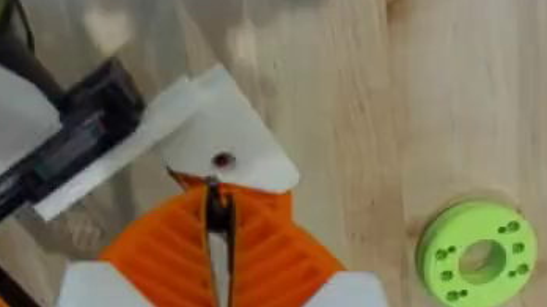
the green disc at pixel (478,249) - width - 8.7 cm
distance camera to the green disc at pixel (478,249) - 45.3 cm
